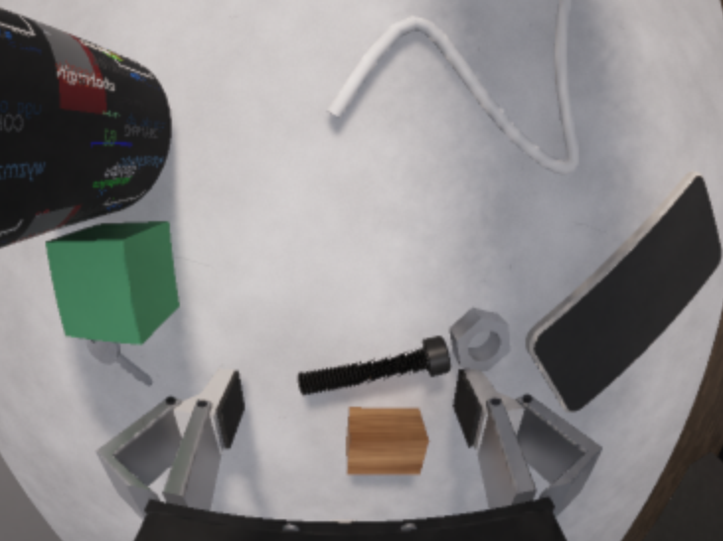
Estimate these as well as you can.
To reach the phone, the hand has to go right.
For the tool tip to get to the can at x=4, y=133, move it eight centimetres to the left, twelve centimetres up and nine centimetres back.
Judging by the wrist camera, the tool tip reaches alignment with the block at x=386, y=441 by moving down.
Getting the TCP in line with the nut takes seven centimetres to the right and two centimetres up.
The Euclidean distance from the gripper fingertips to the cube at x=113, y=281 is twelve centimetres.
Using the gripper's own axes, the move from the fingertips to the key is thirteen centimetres to the left, one centimetre up and zero centimetres forward.
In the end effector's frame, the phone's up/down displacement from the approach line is four centimetres up.
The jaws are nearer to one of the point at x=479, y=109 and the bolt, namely the bolt.
